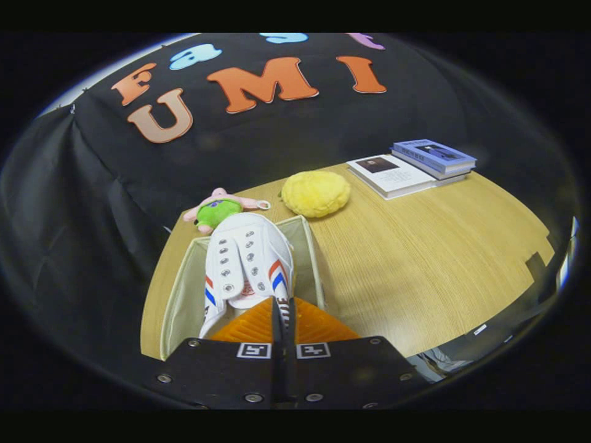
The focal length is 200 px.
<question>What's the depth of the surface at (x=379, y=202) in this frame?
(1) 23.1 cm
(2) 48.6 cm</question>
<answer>(2) 48.6 cm</answer>
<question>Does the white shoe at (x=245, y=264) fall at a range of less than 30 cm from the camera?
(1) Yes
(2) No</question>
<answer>(1) Yes</answer>
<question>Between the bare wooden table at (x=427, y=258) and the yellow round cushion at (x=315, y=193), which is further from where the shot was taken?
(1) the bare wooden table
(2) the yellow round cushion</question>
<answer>(2) the yellow round cushion</answer>
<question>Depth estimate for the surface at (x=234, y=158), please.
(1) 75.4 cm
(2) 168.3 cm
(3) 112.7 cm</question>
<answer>(1) 75.4 cm</answer>
